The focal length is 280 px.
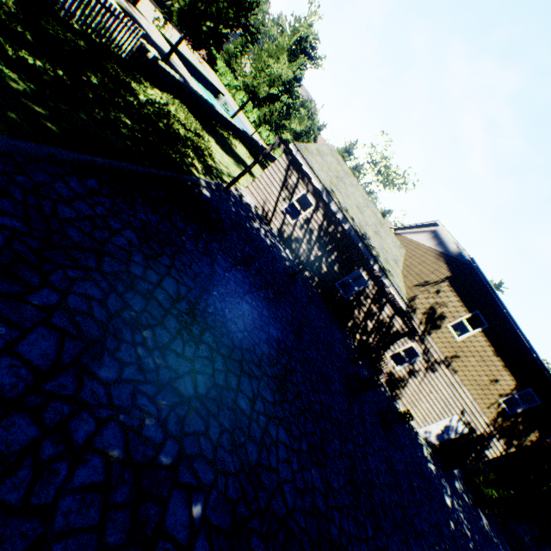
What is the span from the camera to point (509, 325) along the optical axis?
13695mm

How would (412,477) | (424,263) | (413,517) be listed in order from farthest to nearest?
(424,263) > (412,477) > (413,517)

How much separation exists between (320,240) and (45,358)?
13005 millimetres

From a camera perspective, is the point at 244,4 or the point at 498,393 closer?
the point at 244,4

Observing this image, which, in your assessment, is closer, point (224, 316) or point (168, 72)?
point (224, 316)

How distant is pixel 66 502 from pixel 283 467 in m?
3.62

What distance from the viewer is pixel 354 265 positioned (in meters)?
14.7

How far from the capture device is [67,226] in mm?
4258

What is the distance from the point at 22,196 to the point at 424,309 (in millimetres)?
15731

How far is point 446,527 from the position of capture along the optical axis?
10.5 m

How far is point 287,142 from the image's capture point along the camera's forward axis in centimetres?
3459

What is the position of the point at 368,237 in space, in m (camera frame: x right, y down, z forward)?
(5.31, -2.20, 15.81)

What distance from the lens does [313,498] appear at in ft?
17.4

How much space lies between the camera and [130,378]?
370cm

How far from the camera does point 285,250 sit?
48.0 ft

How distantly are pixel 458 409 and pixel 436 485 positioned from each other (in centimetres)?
452

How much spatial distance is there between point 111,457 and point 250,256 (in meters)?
7.40

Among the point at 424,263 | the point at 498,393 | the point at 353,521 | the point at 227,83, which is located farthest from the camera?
the point at 227,83

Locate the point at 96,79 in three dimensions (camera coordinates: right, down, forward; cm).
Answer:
(-507, -556, 782)

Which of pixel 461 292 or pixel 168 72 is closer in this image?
pixel 168 72

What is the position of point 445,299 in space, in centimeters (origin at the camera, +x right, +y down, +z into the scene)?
(868, 121, 1406)

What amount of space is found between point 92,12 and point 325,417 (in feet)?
47.3

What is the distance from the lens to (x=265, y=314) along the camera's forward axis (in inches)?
323
